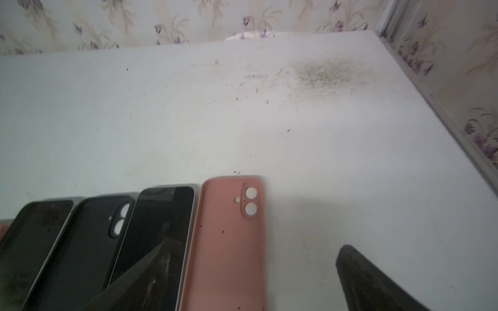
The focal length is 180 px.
Left or right of the claw is the pink silicone case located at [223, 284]?

left

The black phone located at [75, 275], relative to the gripper: left side or right side?

left

Distance the end effector must still advance to come level with the black phone located at [75, 275]?

approx. 4.6 centimetres

What is the depth gap between the gripper fingertips and the pink silicone case, along the approach direction only?

approx. 3.4 centimetres

